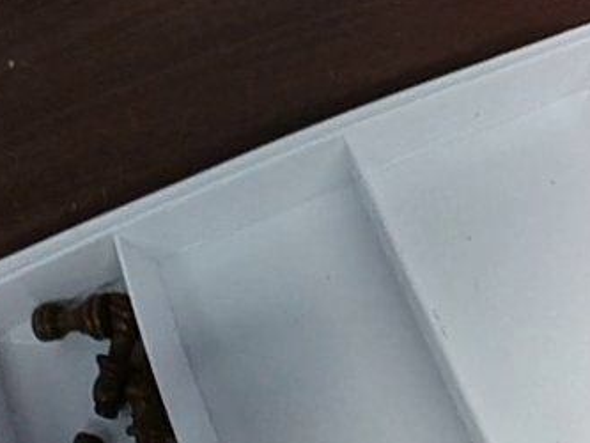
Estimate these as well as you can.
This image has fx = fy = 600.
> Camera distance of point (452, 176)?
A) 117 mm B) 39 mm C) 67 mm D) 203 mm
D) 203 mm
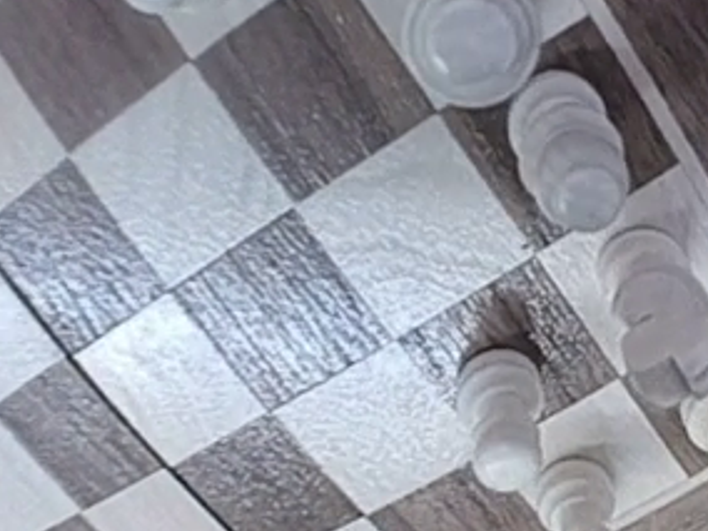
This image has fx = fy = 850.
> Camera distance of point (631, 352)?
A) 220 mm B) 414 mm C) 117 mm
C) 117 mm
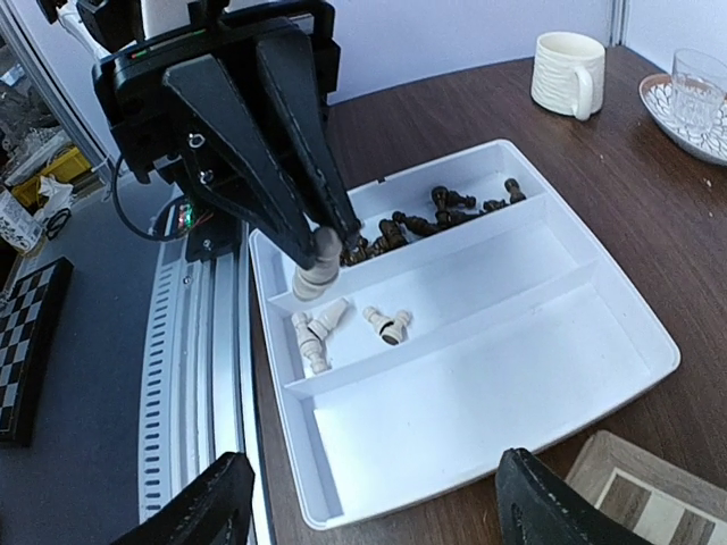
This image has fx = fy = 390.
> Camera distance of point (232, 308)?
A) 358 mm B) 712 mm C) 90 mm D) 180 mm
A) 358 mm
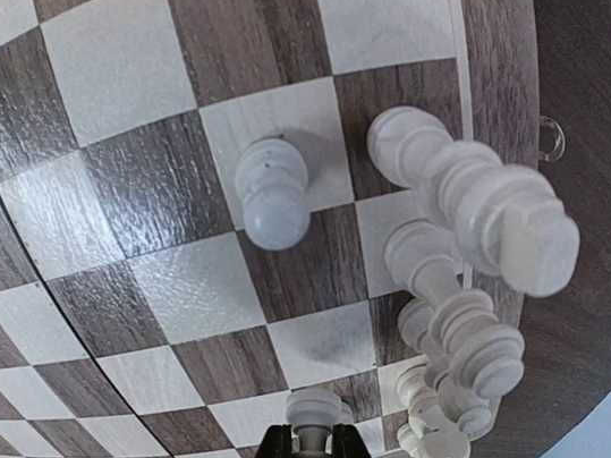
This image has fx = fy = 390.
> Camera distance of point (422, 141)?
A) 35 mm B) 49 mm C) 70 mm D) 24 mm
C) 70 mm
